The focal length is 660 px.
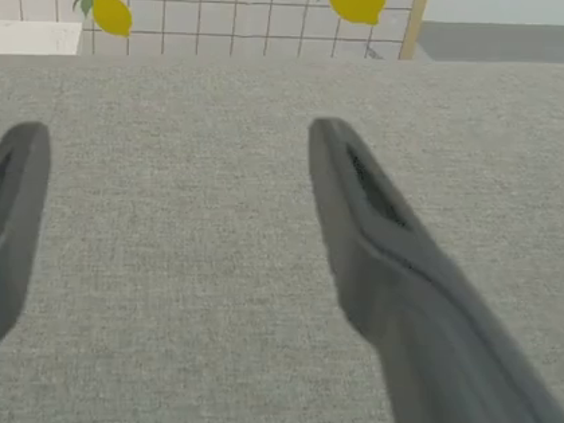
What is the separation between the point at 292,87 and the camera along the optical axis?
1.195ft

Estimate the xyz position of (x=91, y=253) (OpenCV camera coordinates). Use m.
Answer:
(-0.073, 0.016, 0.251)

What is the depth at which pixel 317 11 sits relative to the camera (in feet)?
2.886

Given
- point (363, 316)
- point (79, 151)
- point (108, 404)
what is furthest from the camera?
point (79, 151)

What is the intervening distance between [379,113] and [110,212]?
157 mm

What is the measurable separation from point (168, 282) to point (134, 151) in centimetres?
8.1

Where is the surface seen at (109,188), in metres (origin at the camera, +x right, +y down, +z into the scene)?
(-0.074, -0.009, 0.280)

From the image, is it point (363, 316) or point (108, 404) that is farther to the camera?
point (108, 404)

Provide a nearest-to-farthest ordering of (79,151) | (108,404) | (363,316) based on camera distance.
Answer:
(363,316) → (108,404) → (79,151)

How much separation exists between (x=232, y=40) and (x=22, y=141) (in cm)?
81.4

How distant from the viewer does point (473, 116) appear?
0.368 m

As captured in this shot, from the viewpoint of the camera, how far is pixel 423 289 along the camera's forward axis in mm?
85

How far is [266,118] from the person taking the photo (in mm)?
336

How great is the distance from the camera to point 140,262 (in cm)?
25.1

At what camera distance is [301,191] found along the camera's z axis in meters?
0.296

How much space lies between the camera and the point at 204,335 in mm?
233

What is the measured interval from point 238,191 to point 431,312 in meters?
0.213

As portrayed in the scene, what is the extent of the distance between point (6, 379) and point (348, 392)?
107 millimetres

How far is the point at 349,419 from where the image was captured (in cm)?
22.0

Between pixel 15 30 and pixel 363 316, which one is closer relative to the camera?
pixel 363 316

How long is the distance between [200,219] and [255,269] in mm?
33

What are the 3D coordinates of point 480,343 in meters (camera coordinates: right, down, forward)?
(0.020, 0.013, 0.079)
